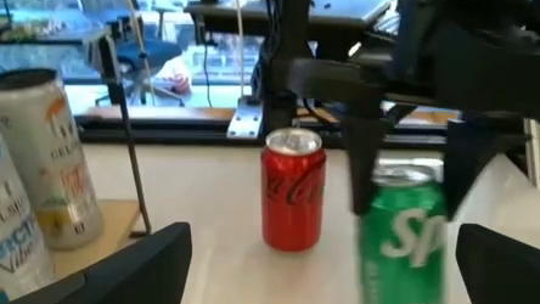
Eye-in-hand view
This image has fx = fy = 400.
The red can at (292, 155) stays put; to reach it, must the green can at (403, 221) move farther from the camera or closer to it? farther
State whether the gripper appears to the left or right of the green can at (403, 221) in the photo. left
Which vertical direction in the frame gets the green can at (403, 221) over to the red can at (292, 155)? up
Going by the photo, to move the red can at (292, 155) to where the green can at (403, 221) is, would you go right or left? right
